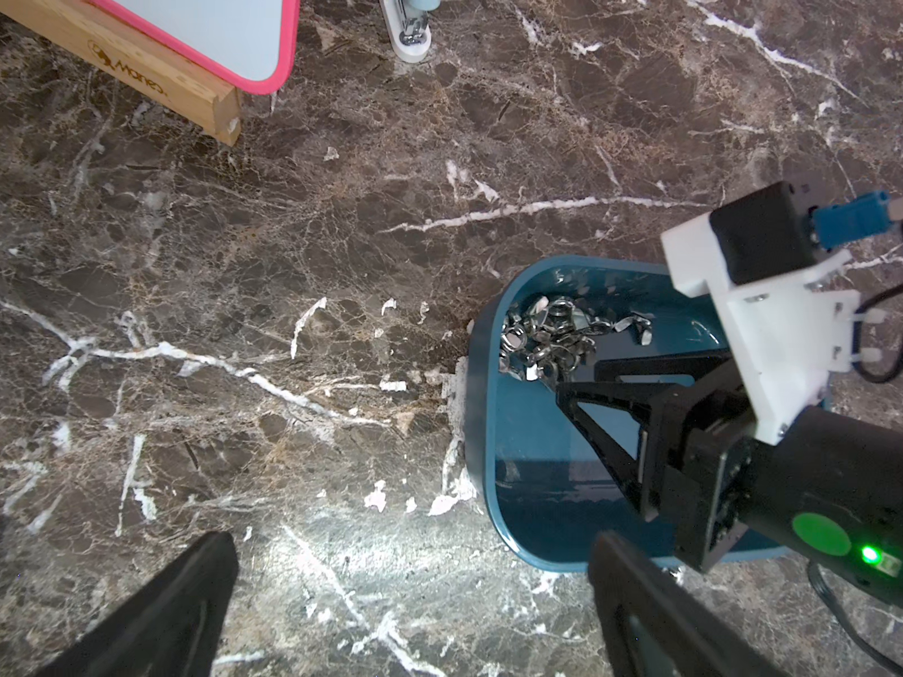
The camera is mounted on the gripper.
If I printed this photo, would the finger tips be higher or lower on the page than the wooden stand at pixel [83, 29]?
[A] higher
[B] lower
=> B
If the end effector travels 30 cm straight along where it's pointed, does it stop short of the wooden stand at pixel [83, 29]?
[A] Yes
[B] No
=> B
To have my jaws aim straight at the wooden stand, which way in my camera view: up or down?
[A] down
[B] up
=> B
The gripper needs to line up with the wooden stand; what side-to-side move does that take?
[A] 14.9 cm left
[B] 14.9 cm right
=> A
